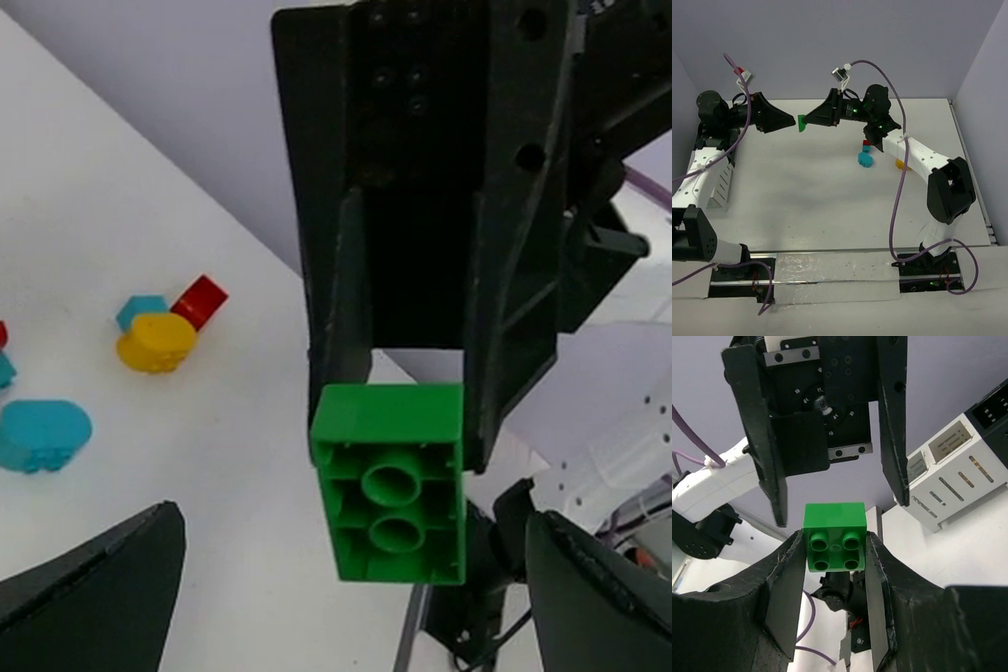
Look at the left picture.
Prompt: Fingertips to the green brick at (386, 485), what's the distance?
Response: 1.4 cm

